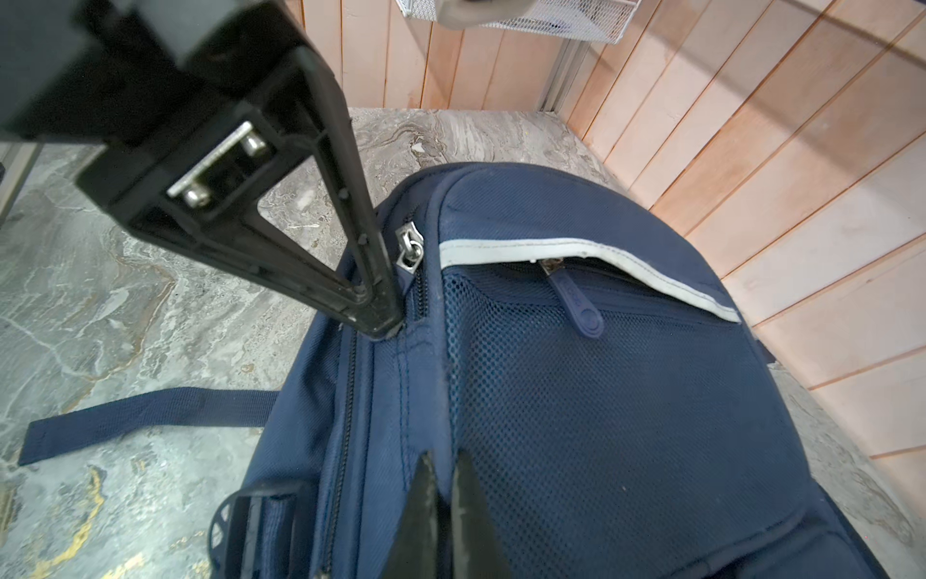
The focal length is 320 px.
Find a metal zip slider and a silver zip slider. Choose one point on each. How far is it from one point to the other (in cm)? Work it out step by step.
Metal zip slider: pixel (583, 314), depth ≈ 14.0 cm
Silver zip slider: pixel (410, 238), depth ≈ 12.4 cm
Offset in the image plane ≈ 7.9 cm
Depth offset = 14.0 - 12.4 = 1.6 cm
Total distance = √(offset in the image plane² + depth offset²) = √(7.9² + 1.6²) = 8.1 cm
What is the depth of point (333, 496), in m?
0.117
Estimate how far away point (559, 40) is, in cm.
58.1
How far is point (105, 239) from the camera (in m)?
0.286
